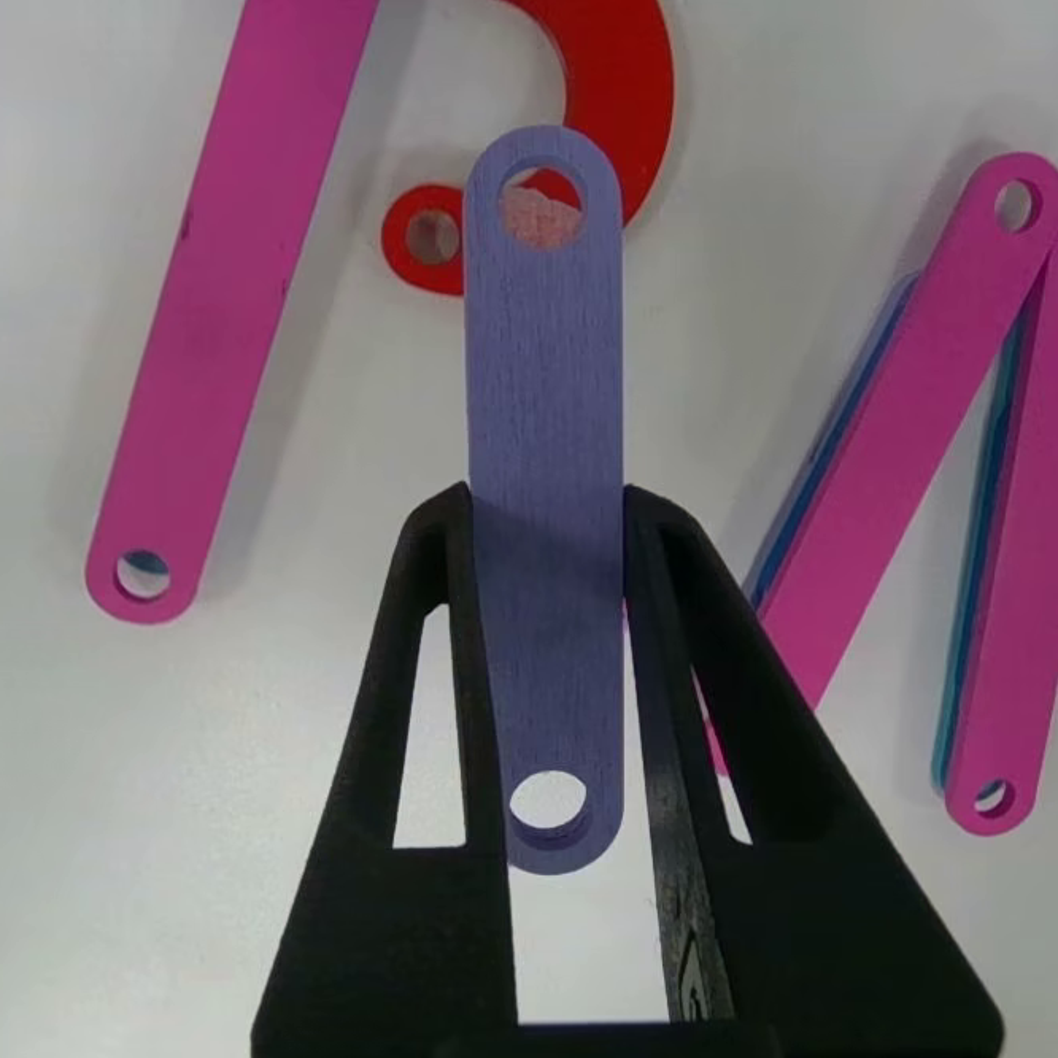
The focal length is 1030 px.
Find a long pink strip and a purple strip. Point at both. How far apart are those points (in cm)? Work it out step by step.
Long pink strip: at (232, 301), depth ≈ 17.2 cm
Purple strip: at (542, 396), depth ≈ 12.3 cm
Gap across the image ≈ 5.4 cm
Depth gap = 17.2 - 12.3 = 4.9 cm
Distance = √(gap across the image² + depth gap²) = √(5.4² + 4.9²) = 7.3 cm
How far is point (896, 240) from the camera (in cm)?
19.7
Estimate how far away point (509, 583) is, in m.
0.13
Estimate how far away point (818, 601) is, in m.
0.20
